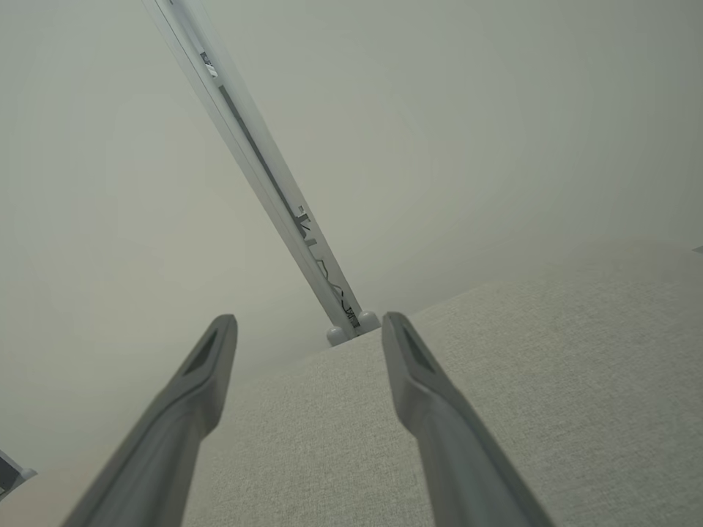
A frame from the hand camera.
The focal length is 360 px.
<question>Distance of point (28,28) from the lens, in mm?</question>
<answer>531 millimeters</answer>
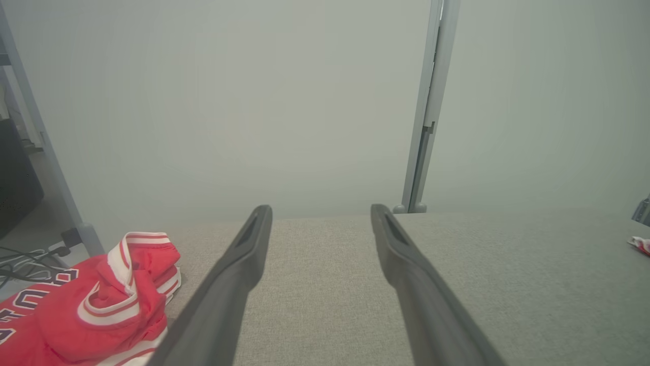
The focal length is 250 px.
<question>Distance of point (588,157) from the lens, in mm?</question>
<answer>804 millimeters</answer>
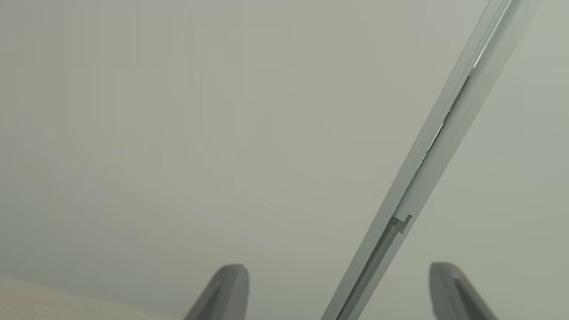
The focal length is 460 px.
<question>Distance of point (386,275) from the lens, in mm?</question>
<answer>780 millimeters</answer>
